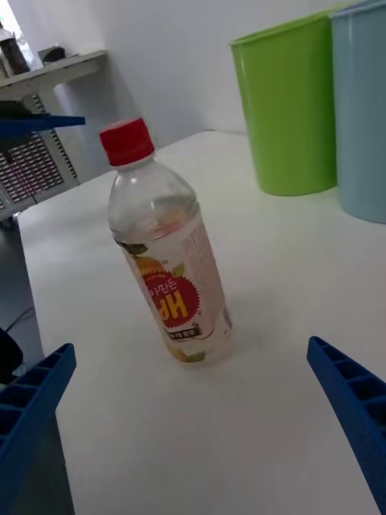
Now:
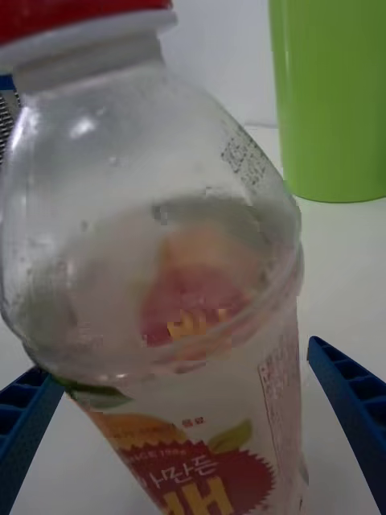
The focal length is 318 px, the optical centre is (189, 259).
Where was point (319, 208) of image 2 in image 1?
[277, 200]
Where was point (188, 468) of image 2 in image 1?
[167, 285]
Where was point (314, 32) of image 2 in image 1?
[260, 86]
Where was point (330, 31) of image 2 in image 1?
[269, 86]
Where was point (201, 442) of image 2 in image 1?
[169, 271]
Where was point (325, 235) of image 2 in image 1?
[276, 217]
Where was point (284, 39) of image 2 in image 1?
[243, 88]
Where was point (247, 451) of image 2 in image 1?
[185, 277]
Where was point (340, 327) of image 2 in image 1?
[270, 269]
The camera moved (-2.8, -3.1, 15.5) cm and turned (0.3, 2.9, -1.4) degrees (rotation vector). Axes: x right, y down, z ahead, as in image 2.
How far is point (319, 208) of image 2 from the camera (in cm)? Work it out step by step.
Match in image 1: (277, 200)
Lens distortion: small
Corrected for the turn = (277, 200) rotated by (-0.3, -2.9, 1.4) degrees = (261, 204)
Parallax in x = 261 - 319 = -58 px
Pixels from centre = 261 - 189 = 72 px
Depth = (focal length * move right - pixels from centre * move ahead) / parallax = (318 * (-2.8) - 72 * 15.5) / (-58) = (-890.4 - 1116) / (-58) = -2006.4 / (-58) = 34.6 cm
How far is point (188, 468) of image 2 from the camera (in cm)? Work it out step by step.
Match in image 1: (167, 285)
Lens distortion: small
Corrected for the turn = (167, 285) rotated by (-0.3, -2.9, 1.4) degrees = (150, 286)
Parallax in y = 286 - 468 = -182 px
Pixels from centre = 286 - 259 = 27 px
Depth = (focal length * move down - pixels from centre * move ahead) / parallax = (318 * (-3.1) - 27 * 15.5) / (-182) = (-985.8 - 418.5) / (-182) = -1404.3 / (-182) = 7.7 cm
